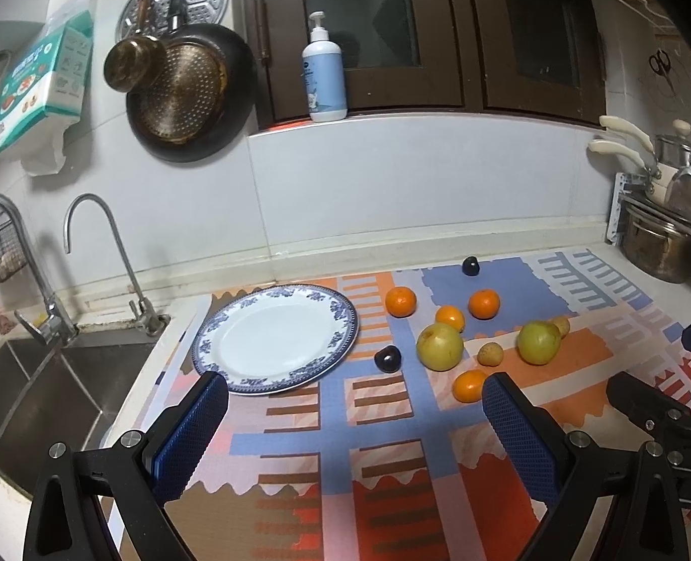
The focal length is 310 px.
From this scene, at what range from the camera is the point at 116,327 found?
46.7cm

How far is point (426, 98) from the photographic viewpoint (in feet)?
1.501

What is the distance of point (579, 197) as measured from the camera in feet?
1.579

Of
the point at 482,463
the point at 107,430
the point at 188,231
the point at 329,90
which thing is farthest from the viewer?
the point at 188,231

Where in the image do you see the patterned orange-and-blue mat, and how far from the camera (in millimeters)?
(339, 453), 232 millimeters

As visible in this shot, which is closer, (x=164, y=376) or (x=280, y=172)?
(x=164, y=376)

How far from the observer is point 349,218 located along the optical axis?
49.0cm

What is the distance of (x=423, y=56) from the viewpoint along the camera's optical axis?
1.374 ft

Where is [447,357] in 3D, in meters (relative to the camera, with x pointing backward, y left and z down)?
(-0.282, -0.098, 0.074)

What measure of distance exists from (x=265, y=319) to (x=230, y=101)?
31.2 centimetres

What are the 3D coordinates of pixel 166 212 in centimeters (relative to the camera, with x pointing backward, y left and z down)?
(-45.8, 30.8, -11.7)

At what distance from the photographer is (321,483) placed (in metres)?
0.207

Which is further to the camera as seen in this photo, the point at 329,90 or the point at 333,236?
the point at 333,236

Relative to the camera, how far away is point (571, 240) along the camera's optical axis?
50.7 cm

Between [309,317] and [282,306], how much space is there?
2.04 inches

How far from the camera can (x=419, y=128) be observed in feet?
1.388

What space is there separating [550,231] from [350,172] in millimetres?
399

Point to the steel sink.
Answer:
(32, 397)

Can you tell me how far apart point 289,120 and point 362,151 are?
14.6 cm
